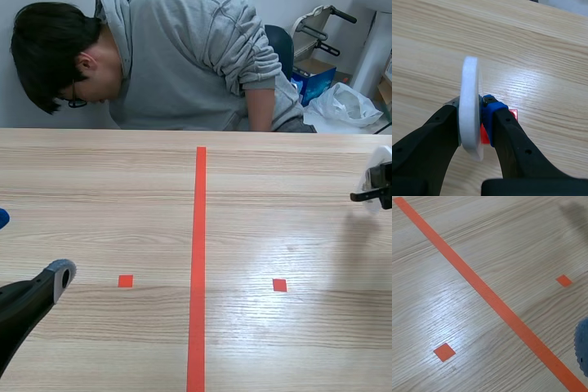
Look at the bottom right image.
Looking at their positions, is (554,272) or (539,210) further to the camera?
(539,210)

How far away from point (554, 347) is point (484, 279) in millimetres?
140

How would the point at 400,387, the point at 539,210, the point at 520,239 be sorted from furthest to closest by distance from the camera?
the point at 539,210, the point at 520,239, the point at 400,387

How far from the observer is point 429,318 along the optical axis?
33.7 cm

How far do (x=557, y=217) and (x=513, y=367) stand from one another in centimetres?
31.9

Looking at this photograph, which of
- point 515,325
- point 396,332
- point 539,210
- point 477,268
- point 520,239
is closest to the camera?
point 396,332

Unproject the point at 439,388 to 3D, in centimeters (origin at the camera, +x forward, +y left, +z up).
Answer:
(28.2, 5.7, -10.8)

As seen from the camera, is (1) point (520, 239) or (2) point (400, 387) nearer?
(2) point (400, 387)

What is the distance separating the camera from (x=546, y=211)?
51.6 cm

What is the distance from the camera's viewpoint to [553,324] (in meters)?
0.358

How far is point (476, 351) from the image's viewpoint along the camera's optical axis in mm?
317

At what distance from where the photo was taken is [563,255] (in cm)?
44.7

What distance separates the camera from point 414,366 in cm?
29.4

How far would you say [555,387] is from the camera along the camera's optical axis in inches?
11.94

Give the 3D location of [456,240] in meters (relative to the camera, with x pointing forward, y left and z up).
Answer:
(0.438, 0.057, 0.089)

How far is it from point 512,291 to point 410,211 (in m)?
0.245

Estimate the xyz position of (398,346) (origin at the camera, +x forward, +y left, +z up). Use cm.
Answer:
(30.6, 11.4, -6.5)

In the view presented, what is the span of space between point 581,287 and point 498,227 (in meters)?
0.176

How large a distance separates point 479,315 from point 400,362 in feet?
0.400

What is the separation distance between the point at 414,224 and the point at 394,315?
190mm

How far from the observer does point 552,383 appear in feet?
1.004

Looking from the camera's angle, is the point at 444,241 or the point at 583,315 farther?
the point at 444,241

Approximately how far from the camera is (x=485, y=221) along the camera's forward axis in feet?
1.566
